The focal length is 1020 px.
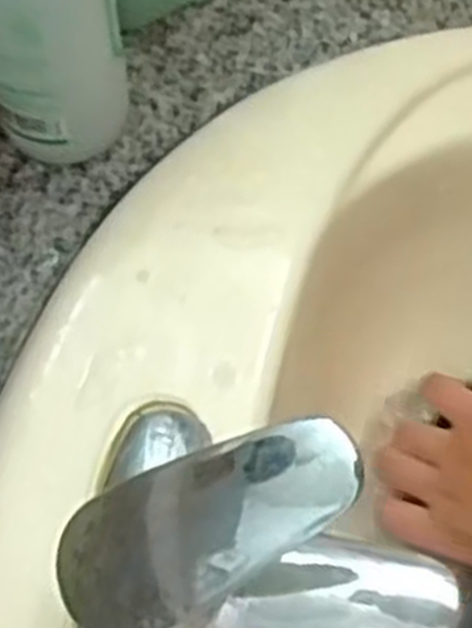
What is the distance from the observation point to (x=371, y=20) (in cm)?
49.6

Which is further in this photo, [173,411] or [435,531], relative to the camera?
[435,531]

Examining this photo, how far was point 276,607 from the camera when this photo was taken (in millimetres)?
364

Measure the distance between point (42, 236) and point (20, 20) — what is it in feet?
0.42

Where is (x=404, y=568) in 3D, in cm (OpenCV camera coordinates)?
(5.8, 8.8, 36.7)

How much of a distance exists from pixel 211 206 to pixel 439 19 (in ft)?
0.51

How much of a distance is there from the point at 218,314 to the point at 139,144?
99 mm

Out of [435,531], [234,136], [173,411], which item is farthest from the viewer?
[435,531]

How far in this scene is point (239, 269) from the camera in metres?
0.44

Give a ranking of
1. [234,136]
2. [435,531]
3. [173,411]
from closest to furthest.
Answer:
[173,411], [234,136], [435,531]

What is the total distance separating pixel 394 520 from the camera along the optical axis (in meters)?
0.53

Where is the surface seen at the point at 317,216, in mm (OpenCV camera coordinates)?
(36, -44, 452)

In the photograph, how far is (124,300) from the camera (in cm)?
43.4

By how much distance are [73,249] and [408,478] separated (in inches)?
8.15

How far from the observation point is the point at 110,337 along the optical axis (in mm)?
429

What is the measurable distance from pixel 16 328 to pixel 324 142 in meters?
0.16

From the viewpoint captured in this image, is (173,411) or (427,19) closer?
(173,411)

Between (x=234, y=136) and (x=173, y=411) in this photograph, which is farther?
(x=234, y=136)

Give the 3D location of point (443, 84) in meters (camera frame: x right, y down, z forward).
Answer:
(0.097, -0.108, 0.474)

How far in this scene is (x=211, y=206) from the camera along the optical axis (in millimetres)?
450

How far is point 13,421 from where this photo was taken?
42.6 cm

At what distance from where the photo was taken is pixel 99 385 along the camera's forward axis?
16.60 inches

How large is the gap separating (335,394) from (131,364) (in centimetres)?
17.8
